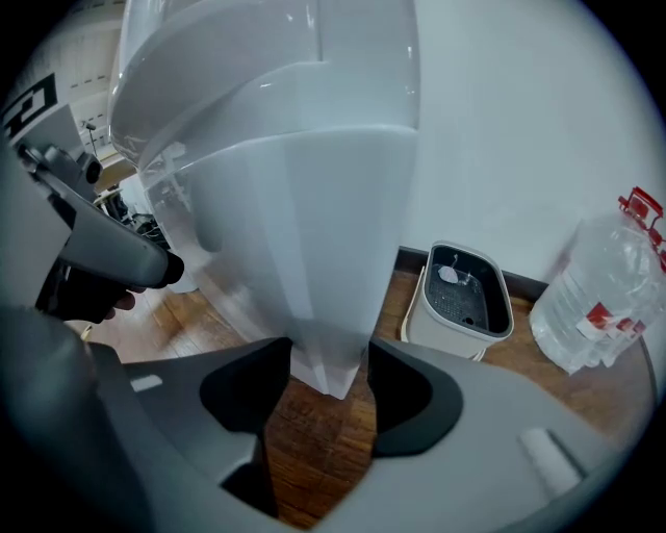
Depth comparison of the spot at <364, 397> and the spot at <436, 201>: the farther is the spot at <436, 201>.
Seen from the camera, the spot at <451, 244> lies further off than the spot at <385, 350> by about twenty-six centimetres.
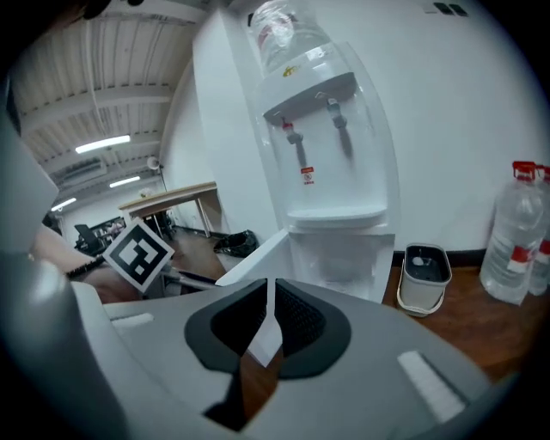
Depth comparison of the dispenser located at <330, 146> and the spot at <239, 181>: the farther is the spot at <239, 181>.
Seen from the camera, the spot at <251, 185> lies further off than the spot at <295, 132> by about forty centimetres.
